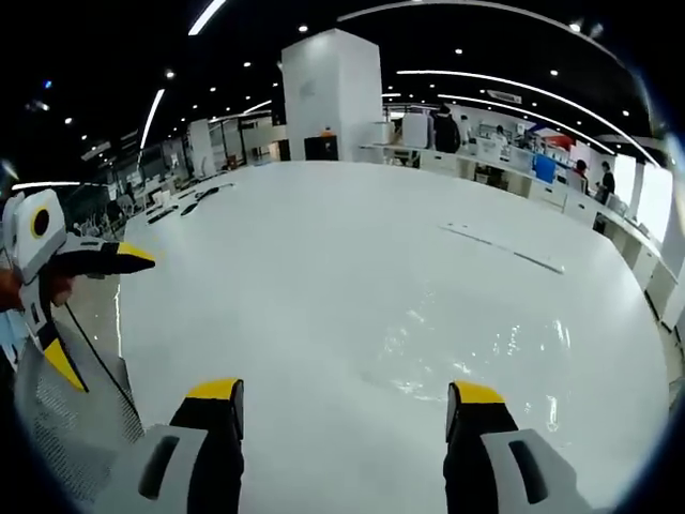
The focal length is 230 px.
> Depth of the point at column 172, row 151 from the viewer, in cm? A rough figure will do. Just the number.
422
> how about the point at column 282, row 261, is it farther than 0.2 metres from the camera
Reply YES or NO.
YES
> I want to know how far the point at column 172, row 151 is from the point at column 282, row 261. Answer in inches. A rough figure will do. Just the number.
275
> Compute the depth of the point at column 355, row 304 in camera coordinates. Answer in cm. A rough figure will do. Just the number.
28
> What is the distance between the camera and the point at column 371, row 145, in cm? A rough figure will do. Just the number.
263
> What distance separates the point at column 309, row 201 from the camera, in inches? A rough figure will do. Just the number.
24
